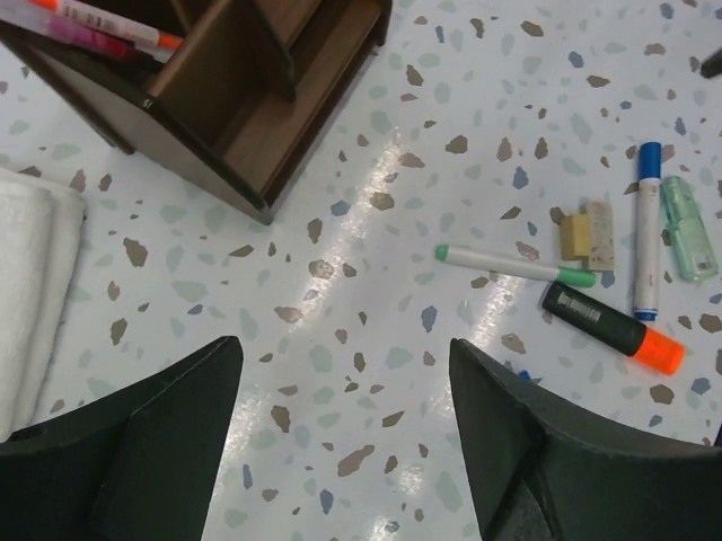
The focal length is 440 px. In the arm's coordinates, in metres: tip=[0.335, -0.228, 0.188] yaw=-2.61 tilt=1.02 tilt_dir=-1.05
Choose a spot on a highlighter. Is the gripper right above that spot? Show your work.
Highlighter: pixel (613, 327)
Spot straight below the gripper: (349, 350)
Offset right in the picture ≈ 0.194 m
Offset up in the picture ≈ 0.016 m
Picture right, in the arm's axes = (cos(yaw), sin(yaw)) = (cos(-2.61), sin(-2.61)) = (-0.862, -0.507)
Picture up, in the arm's axes = (-sin(yaw), cos(yaw)) = (0.507, -0.862)
Move = offset right × picture right + offset up × picture up = 0.194 × (-0.862, -0.507) + 0.016 × (0.507, -0.862) = (-0.159, -0.112) m
Target = tip + move = (0.335, -0.228) + (-0.159, -0.112) = (0.176, -0.340) m
Distance to move = √((-0.159)² + (-0.112)²) = 0.194 m
Lined up (within 0.02 m)? 0.194 ≥ 0.02, so no
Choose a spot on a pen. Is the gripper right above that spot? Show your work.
Pen: pixel (650, 151)
Spot straight below the gripper: (349, 350)
Offset right in the picture ≈ 0.240 m
Offset up in the picture ≈ 0.156 m
Picture right, in the arm's axes = (cos(yaw), sin(yaw)) = (cos(-2.61), sin(-2.61)) = (-0.862, -0.507)
Picture up, in the arm's axes = (-sin(yaw), cos(yaw)) = (0.507, -0.862)
Move = offset right × picture right + offset up × picture up = 0.240 × (-0.862, -0.507) + 0.156 × (0.507, -0.862) = (-0.128, -0.256) m
Target = tip + move = (0.335, -0.228) + (-0.128, -0.256) = (0.207, -0.484) m
Distance to move = √((-0.128)² + (-0.256)²) = 0.286 m
Lined up (within 0.02 m)? 0.286 ≥ 0.02, so no
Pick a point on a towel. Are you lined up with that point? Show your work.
Towel: pixel (49, 275)
Spot straight below the gripper: (349, 350)
Offset right in the picture ≈ -0.204 m
Offset up in the picture ≈ 0.050 m
Picture right, in the arm's axes = (cos(yaw), sin(yaw)) = (cos(-2.61), sin(-2.61)) = (-0.862, -0.507)
Picture up, in the arm's axes = (-sin(yaw), cos(yaw)) = (0.507, -0.862)
Move = offset right × picture right + offset up × picture up = -0.204 × (-0.862, -0.507) + 0.050 × (0.507, -0.862) = (0.201, 0.060) m
Target = tip + move = (0.335, -0.228) + (0.201, 0.060) = (0.536, -0.168) m
Distance to move = √(0.201² + 0.060²) = 0.210 m
Lined up (within 0.02 m)? 0.210 ≥ 0.02, so no
